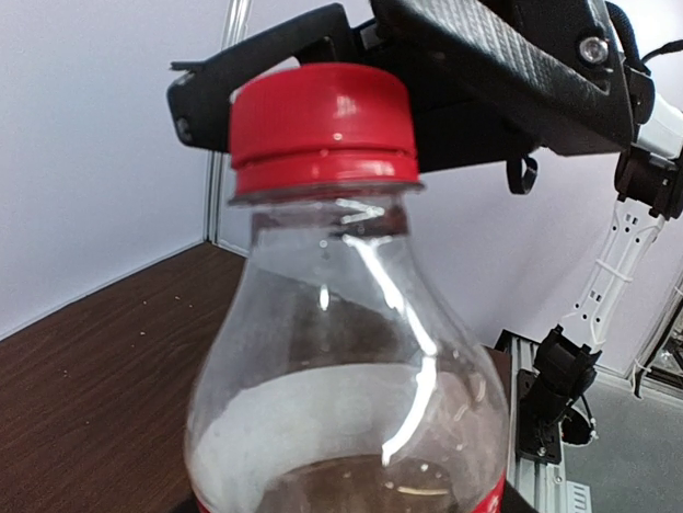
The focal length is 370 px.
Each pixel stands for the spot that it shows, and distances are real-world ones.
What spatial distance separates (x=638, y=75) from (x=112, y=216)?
28.80 inches

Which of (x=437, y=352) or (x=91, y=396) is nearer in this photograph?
(x=437, y=352)

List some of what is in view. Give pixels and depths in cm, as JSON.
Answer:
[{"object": "bottle", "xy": [342, 358], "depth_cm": 5.6}]

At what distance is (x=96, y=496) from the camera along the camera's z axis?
0.253m

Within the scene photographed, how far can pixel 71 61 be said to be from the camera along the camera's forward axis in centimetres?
40.8

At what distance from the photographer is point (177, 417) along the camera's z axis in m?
0.376

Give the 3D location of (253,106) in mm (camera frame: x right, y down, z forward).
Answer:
(-15, -25, 57)

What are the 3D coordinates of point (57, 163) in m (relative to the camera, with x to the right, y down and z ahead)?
(-0.445, -0.148, 0.448)

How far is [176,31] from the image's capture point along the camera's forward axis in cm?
57.1

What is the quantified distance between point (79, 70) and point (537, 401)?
85.0cm

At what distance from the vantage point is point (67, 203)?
484mm

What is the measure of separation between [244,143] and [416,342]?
4.4 cm

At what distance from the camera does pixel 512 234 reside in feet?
2.035

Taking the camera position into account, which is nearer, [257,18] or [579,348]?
[579,348]

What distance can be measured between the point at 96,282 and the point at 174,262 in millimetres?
174

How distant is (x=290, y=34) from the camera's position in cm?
9.1

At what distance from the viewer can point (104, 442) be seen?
1.024ft

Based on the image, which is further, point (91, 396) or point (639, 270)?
point (639, 270)
